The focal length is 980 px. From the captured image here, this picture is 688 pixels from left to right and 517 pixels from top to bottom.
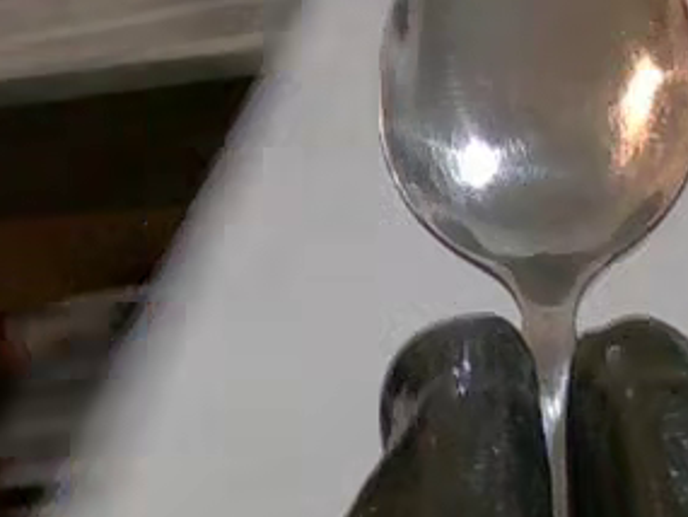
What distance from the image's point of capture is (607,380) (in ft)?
0.264

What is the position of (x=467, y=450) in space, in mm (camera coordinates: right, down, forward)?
(9, 14, 71)

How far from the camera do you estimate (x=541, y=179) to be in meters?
0.112

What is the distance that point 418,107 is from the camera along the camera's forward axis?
0.120 m

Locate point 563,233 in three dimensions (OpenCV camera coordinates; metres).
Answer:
(0.025, -0.003, 0.111)

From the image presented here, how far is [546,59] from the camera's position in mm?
115

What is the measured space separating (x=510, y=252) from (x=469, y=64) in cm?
2.3

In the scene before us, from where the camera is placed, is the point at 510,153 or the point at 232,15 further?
the point at 232,15

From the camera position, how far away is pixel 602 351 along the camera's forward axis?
0.090 m

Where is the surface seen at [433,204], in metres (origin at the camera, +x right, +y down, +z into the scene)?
(0.011, -0.006, 0.117)

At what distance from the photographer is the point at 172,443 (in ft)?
0.719

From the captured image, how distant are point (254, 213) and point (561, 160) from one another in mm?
216

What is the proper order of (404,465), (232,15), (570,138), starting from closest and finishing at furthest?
(404,465) < (570,138) < (232,15)

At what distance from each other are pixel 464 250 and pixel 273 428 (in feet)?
0.372

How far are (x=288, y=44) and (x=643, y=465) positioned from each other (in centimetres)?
44.2

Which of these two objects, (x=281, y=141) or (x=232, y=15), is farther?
(x=232, y=15)

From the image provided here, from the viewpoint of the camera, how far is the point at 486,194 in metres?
0.114

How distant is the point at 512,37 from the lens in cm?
11.6

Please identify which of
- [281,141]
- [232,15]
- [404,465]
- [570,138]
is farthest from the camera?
[232,15]

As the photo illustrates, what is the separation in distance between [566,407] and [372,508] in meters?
0.029

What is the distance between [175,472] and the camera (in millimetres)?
210

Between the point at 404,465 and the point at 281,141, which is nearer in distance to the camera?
the point at 404,465

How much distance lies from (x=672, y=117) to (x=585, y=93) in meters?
0.011
